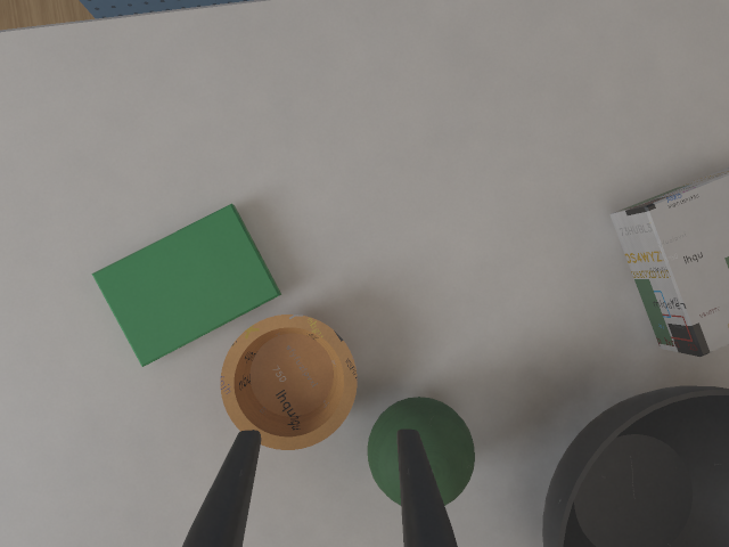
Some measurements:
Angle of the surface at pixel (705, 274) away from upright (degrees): 90
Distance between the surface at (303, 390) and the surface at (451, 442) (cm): 6.2
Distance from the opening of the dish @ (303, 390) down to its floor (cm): 1.3
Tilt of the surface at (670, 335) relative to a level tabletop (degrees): 90
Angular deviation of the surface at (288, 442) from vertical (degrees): 88
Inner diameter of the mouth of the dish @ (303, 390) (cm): 4.1
